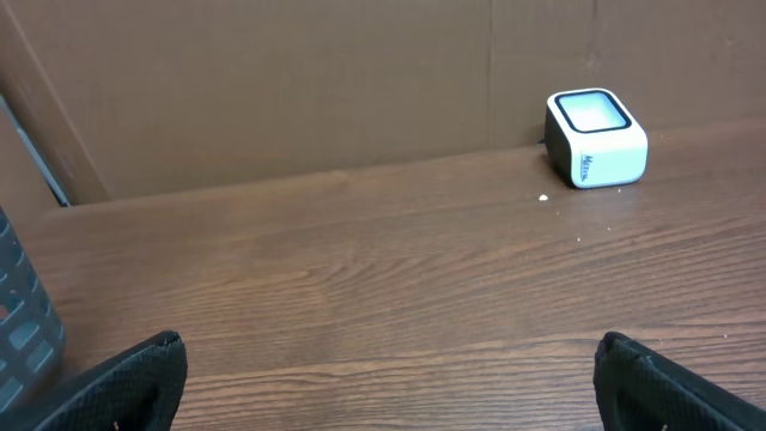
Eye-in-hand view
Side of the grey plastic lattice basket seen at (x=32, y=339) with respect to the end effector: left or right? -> left
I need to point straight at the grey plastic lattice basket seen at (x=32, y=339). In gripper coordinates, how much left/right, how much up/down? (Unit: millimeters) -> 249 left, 126 down
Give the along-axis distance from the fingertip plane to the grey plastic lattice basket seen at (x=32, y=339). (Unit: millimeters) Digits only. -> 136
